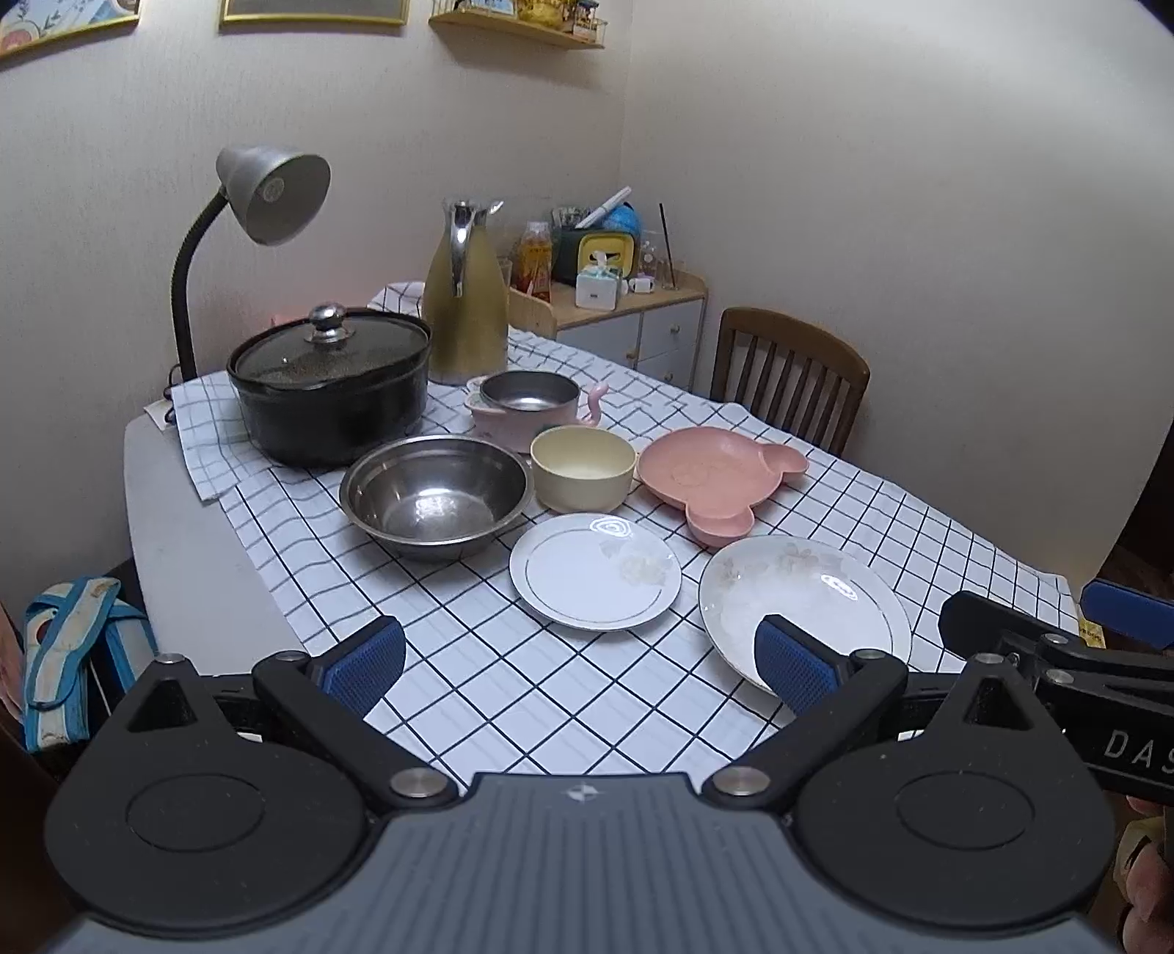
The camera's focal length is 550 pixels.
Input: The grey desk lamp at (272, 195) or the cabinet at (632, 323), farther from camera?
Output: the cabinet
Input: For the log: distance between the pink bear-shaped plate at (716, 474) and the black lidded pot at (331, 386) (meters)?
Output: 0.456m
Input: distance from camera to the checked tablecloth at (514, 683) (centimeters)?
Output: 39.4cm
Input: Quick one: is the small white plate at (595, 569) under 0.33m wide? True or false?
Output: true
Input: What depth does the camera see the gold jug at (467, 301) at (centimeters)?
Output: 75.9cm
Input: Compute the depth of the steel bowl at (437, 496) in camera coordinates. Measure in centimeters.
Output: 57.5cm
